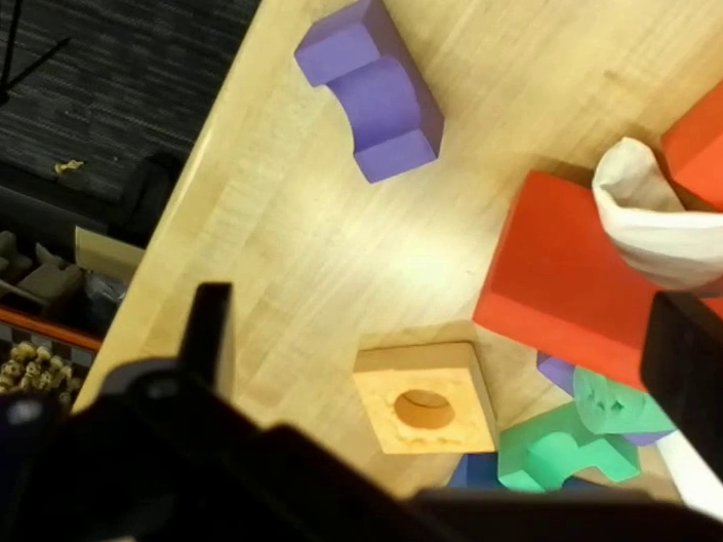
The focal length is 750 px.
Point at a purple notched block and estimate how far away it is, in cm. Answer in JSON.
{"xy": [351, 55], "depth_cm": 33.4}
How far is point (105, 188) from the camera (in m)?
1.75
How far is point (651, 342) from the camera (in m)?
0.16
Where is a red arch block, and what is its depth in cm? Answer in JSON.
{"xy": [565, 297], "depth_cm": 34.2}
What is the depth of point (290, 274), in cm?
47.2
